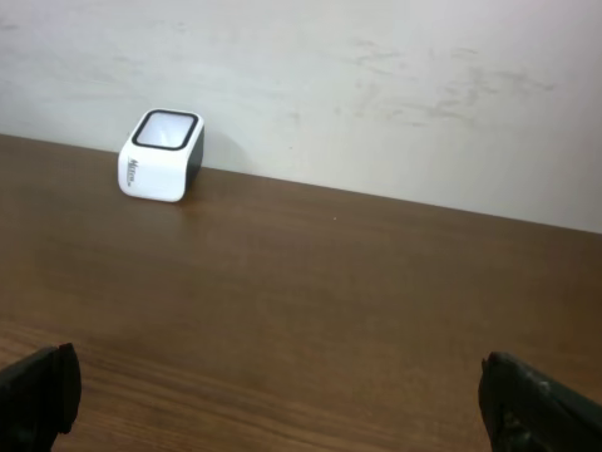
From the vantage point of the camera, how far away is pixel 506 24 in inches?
20.32

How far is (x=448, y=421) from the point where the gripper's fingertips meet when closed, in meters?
0.257

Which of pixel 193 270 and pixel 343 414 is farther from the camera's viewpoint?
pixel 193 270

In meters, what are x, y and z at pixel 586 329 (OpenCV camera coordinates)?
(0.281, 0.102, 0.423)

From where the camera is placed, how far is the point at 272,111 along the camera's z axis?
59.6cm

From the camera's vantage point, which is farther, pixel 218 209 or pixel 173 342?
pixel 218 209

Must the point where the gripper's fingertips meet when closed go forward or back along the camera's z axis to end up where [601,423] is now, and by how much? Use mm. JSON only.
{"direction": "back", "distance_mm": 29}

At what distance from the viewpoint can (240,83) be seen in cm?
58.2

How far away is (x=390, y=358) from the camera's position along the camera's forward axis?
345 millimetres

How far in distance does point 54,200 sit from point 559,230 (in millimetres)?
699

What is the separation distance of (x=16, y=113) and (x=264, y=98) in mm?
425

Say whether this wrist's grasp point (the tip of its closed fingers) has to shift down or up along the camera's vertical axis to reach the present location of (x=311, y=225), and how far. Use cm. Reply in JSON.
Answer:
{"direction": "up", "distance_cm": 3.5}

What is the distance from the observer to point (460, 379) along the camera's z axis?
0.337 metres

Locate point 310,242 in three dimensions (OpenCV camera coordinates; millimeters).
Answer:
(10, 20, 490)

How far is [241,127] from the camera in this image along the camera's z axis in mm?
612

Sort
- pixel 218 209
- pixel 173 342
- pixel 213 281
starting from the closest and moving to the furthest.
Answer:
pixel 173 342 → pixel 213 281 → pixel 218 209

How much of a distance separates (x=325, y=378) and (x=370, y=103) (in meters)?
0.396

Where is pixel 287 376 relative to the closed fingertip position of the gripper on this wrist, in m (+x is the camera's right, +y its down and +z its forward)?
(-0.003, 0.080, 0.216)

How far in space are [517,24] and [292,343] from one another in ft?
1.545

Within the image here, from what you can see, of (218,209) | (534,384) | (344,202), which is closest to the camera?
(534,384)

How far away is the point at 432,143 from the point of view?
1.950ft

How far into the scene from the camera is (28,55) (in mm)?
594

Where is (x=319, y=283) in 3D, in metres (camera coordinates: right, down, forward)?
(0.018, 0.059, 0.421)

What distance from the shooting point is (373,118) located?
58.7cm

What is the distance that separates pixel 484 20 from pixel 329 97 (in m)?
0.209

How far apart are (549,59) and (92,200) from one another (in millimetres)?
605

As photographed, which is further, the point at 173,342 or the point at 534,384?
the point at 173,342
